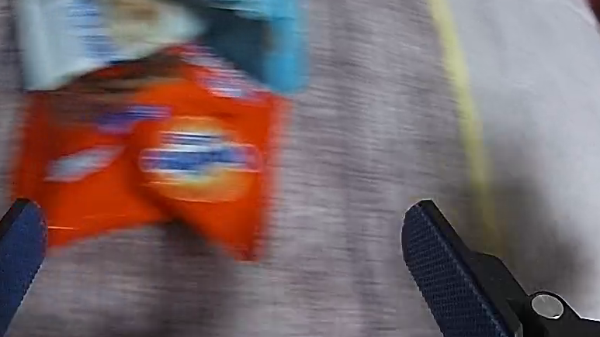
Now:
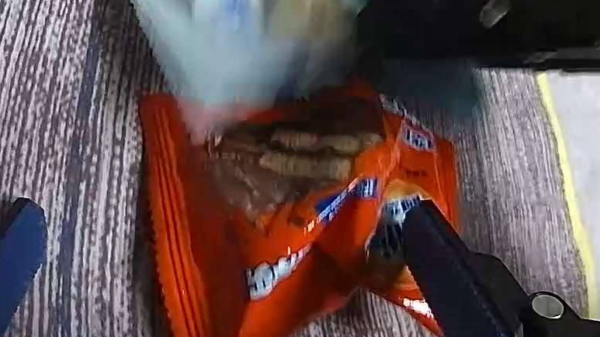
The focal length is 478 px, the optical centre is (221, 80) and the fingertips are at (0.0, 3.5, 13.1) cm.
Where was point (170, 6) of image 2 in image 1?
[39, 0]
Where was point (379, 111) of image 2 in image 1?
[185, 63]
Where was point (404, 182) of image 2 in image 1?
[211, 119]
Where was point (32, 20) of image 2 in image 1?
out of view
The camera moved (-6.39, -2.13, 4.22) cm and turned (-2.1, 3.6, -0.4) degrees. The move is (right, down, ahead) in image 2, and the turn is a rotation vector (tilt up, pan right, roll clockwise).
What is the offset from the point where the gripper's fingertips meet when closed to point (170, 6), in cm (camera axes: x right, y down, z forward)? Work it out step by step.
Match in image 1: (39, 0)
Lens distortion: too large to triangulate
Estimated depth ≈ 12.8 cm
Right of the camera = (x − centre x) × depth / focal length = (170 − 221) × 12.8 / 478 = -1.4 cm
Down from the camera = (y − centre y) × depth / focal length = (6 − 80) × 12.8 / 478 = -2.0 cm
Offset = (right, down, depth) − fingertips = (-1.4, -2.0, 12.8) − (0.0, 3.5, 13.1) = (-1.4, -5.5, -0.3) cm
If I closed now, would that point be between the fingertips? no
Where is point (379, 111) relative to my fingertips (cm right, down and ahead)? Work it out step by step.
Match in image 1: (185, 63)
Lens distortion: small
Corrected for the turn = (185, 63) rotated by (2.1, -3.6, 0.4) degrees = (155, 45)
Disparity in x = 155 − 379 = -224 px
Pixels from centre = 155 − 221 = -66 px
Depth = (focal length × move right − pixels from centre × move ahead) / disparity = (478 × (-6.39) − (-66) × 4.22) / (-224) = (-3054.42 − (-278.52)) / (-224) = -2775.9 / (-224) = 12.4 cm
Right of the camera ≈ 4.3 cm
Down from the camera ≈ 0.9 cm
Offset = (right, down, depth) − fingertips = (4.3, 0.9, 12.4) − (0.0, 3.5, 13.1) = (4.3, -2.6, -0.7) cm
If I closed now, would that point be between the fingertips? no
